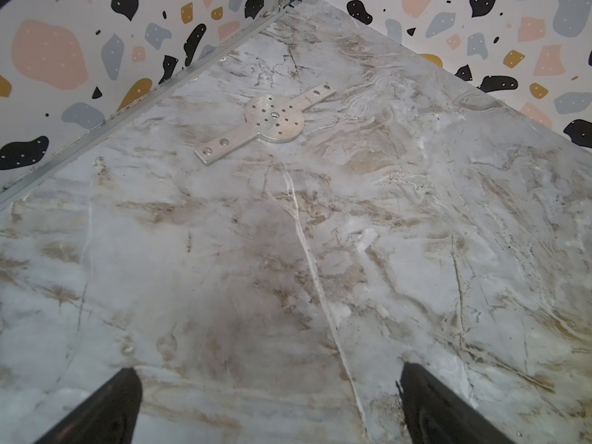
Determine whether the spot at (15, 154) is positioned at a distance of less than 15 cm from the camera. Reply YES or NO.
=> NO
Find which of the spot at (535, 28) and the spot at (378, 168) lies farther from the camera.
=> the spot at (535, 28)
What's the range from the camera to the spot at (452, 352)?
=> 22.3 cm
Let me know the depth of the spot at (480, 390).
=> 21.5 cm
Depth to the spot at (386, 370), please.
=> 20.2 cm
